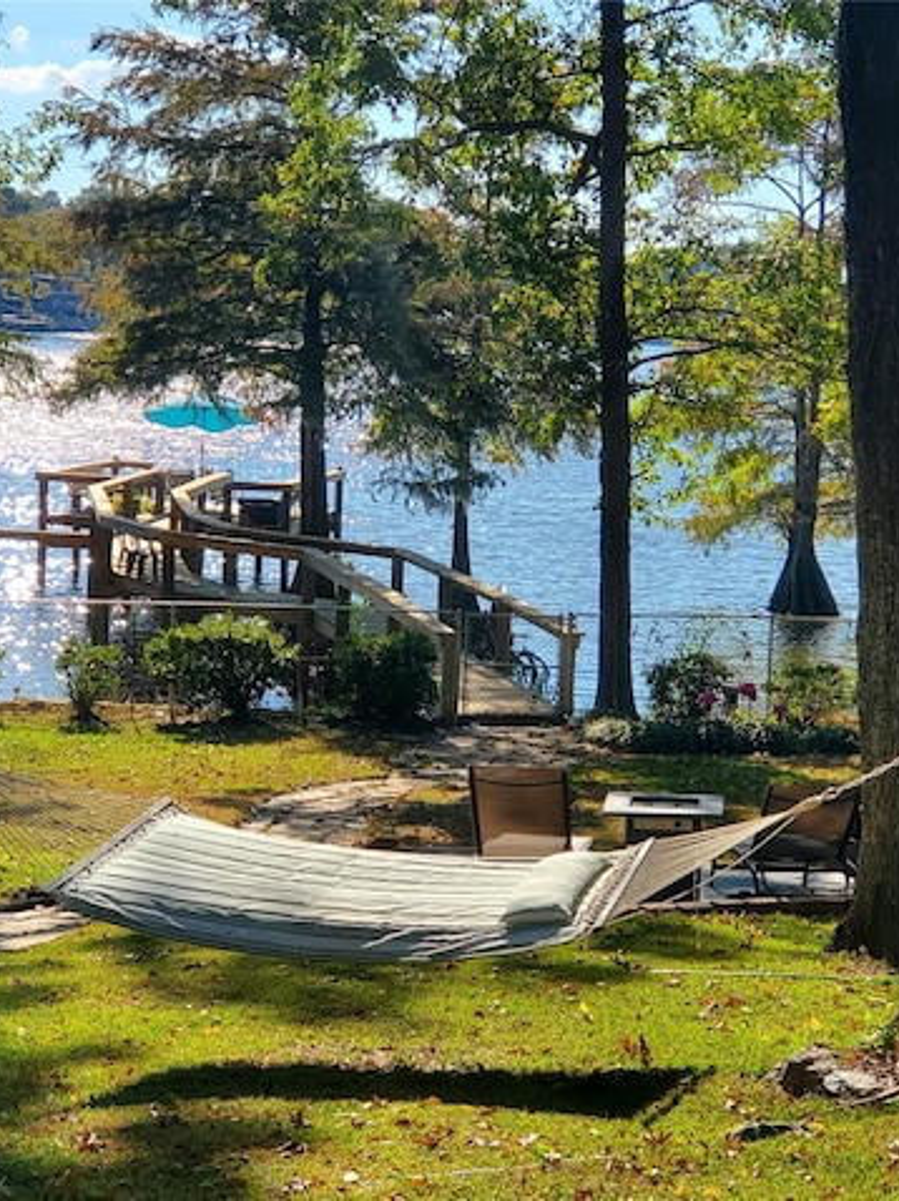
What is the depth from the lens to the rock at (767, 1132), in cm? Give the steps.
Edge pixels: (726, 1137), (798, 1123)
Real size across the view ~ 22.6 cm
Apparent size = sqrt((798 - 726)**2 + (1137 - 1123)**2) = 73 px
Focal length ~ 1780 px
Distance from the camera = focal length * real size / apparent size = 1780 * 22.6 / 73 = 551.1 cm
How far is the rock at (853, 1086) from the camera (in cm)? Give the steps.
Edge pixels: (822, 1084), (884, 1084)
Real size across the view ~ 20.4 cm
Apparent size = 884 - 822 = 62 px
Distance from the camera = focal length * real size / apparent size = 1780 * 20.4 / 62 = 585.7 cm
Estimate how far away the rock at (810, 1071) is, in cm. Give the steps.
Edge pixels: (780, 1089), (834, 1053)
Real size across the view ~ 21.9 cm
Apparent size = sqrt((834 - 780)**2 + (1089 - 1053)**2) = 65 px
Distance from the camera = focal length * real size / apparent size = 1780 * 21.9 / 65 = 599.7 cm
